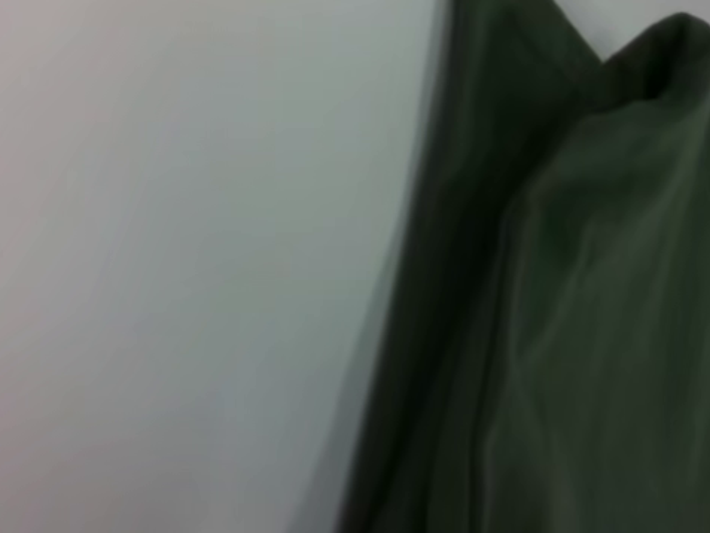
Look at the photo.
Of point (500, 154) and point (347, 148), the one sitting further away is point (500, 154).
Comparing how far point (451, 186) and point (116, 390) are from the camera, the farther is point (451, 186).
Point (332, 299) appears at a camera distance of 19.0cm.
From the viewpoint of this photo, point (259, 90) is 17.9cm away.
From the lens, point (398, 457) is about 19.9cm away.
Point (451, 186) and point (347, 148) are 3.8cm apart.
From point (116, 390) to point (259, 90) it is 6.6cm.
